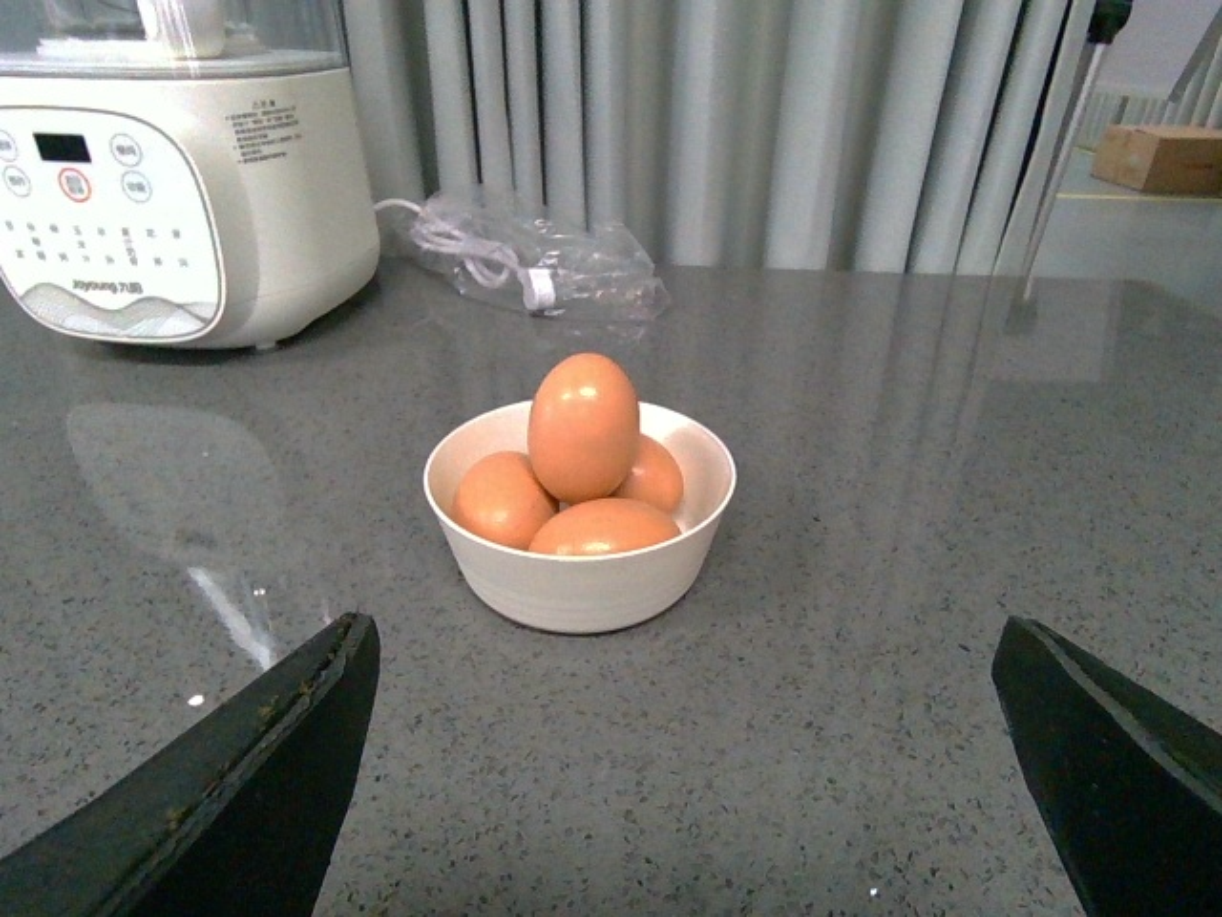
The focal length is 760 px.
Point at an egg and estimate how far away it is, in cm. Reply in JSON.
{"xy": [583, 428], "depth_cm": 27.4}
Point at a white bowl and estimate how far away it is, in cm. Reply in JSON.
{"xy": [604, 593], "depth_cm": 25.8}
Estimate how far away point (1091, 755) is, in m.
0.08
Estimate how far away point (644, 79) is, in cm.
64.3
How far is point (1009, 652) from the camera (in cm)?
9.8
